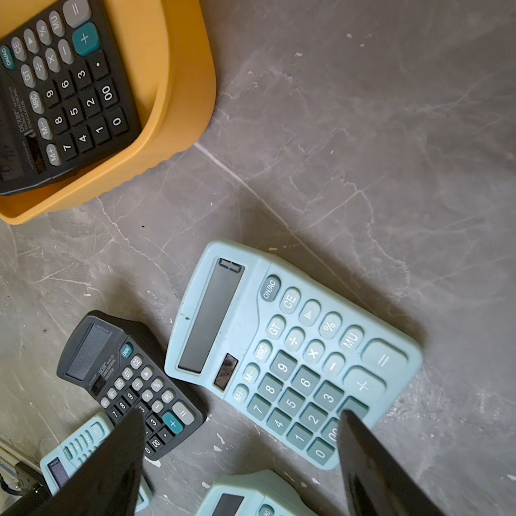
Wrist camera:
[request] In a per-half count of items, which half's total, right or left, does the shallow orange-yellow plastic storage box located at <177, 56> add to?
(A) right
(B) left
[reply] (B)
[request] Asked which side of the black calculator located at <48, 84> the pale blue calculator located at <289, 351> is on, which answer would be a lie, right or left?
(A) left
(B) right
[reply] (A)
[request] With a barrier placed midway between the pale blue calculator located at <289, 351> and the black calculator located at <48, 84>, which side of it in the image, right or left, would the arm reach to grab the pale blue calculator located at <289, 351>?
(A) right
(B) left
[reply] (A)
